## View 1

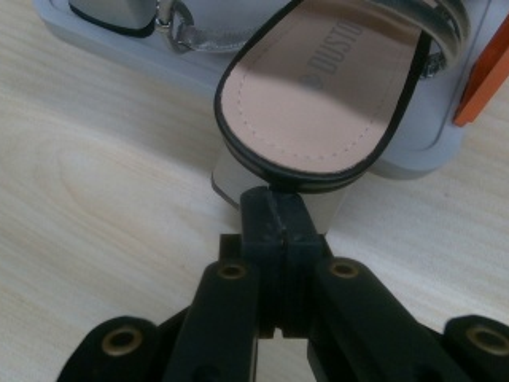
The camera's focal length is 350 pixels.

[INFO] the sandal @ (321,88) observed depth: 10 centimeters.
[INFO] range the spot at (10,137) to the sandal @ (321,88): 17 centimeters.
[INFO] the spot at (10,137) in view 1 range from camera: 18 centimeters.
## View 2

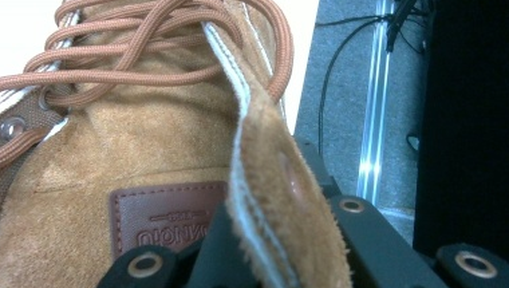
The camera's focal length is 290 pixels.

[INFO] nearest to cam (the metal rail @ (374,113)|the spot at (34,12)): The spot at (34,12).
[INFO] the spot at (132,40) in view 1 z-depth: 18 centimeters.
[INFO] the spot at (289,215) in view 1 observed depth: 9 centimeters.
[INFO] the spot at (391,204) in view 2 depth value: 112 centimeters.
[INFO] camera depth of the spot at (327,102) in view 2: 107 centimeters.
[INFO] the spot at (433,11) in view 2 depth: 120 centimeters.
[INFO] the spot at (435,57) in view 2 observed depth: 110 centimeters.
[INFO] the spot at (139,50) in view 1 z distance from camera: 18 centimeters.
